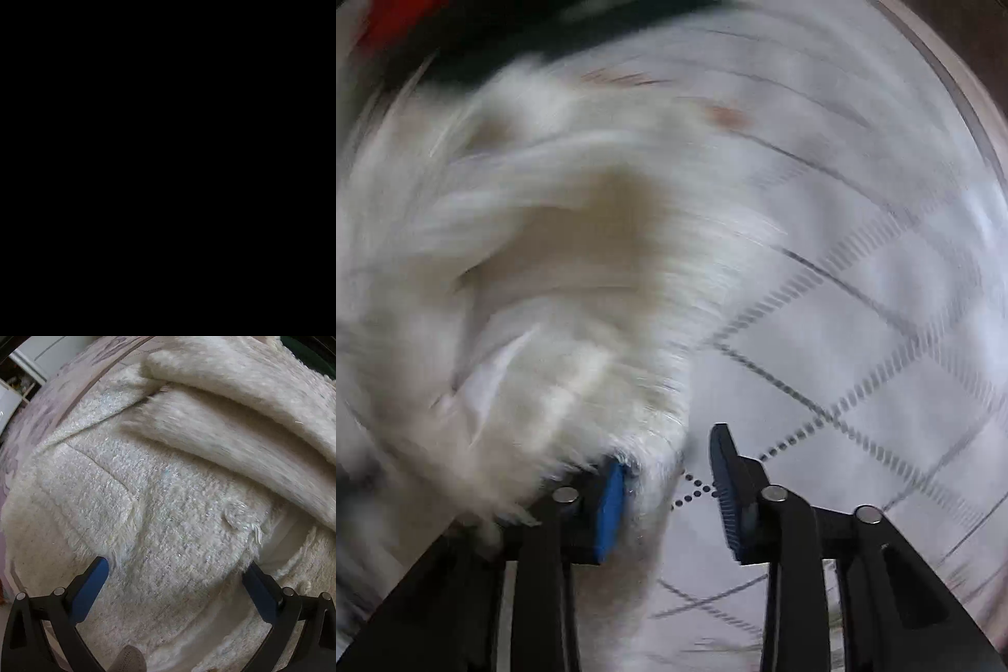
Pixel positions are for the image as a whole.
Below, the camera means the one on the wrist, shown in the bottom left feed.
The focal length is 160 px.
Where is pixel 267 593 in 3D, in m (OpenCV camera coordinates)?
(0.053, 0.047, 0.063)

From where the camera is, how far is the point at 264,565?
0.096 m

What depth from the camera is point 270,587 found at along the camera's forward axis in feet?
0.213

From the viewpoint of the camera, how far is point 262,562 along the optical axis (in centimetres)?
9.7

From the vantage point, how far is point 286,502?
10.0cm

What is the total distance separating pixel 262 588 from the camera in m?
0.069

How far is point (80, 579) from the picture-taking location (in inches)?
3.09

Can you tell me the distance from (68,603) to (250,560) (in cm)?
11.7

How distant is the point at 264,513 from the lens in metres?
0.101

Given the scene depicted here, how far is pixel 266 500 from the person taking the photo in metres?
0.102

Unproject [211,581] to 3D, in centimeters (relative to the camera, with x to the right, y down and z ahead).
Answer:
(3.0, 5.5, 10.0)
